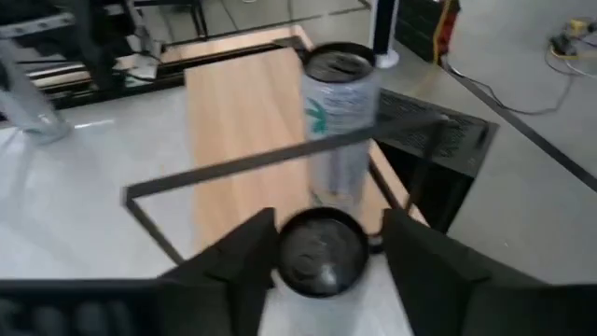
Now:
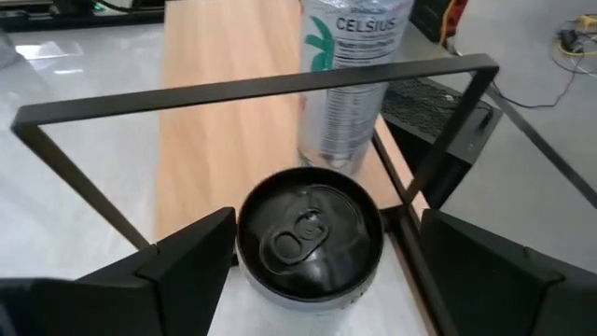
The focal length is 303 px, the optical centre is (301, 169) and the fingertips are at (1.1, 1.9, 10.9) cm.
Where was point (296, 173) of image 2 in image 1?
[308, 213]
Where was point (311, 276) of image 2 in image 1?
[322, 282]
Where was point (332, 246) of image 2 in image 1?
[336, 261]
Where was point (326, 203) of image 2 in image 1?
[331, 233]
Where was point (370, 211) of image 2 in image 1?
[363, 236]
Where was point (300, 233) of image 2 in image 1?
[314, 254]
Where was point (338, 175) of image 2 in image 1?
[339, 211]
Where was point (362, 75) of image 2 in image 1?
[346, 139]
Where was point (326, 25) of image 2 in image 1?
[319, 104]
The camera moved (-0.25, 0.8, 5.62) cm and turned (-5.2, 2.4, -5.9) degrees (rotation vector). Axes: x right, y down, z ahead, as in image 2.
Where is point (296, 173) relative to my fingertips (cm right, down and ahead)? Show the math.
Same point in image 1: (308, 213)
Lens distortion: small, but the shift is too small to rely on once the turn is undone
Depth ≈ 12.6 cm
Right of the camera = (x - centre x) · depth / focal length = (296 - 301) · 12.6 / 303 = -0.2 cm
Down from the camera = (y - centre y) · depth / focal length = (173 - 169) · 12.6 / 303 = 0.2 cm
From the fingertips = (right, down, depth) - fingertips = (-0.2, 0.2, 12.6) - (1.1, 1.9, 10.9) = (-1.3, -1.7, 1.7) cm
Between the fingers? no
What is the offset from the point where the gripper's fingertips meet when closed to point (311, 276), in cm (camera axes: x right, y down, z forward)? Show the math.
Same point in image 1: (322, 282)
Lens distortion: small
Without the rotation = (322, 282) rotated by (5.2, -2.4, 5.9) degrees = (299, 252)
Parallax in y = 252 - 276 = -24 px
Pixels from centre = 252 - 169 = 83 px
Depth = (focal length · move down - pixels from centre · move ahead) / parallax = (303 · 0.8 - 83 · 5.62) / (-24) = (242.4 - 466.46) / (-24) = -224.06 / (-24) = 9.3 cm
Right of the camera = (x - centre x) · depth / focal length = (311 - 301) · 9.3 / 303 = 0.3 cm
Down from the camera = (y - centre y) · depth / focal length = (276 - 169) · 9.3 / 303 = 3.3 cm
From the fingertips = (right, down, depth) - fingertips = (0.3, 3.3, 9.3) - (1.1, 1.9, 10.9) = (-0.8, 1.4, -1.6) cm
Between the fingers? yes
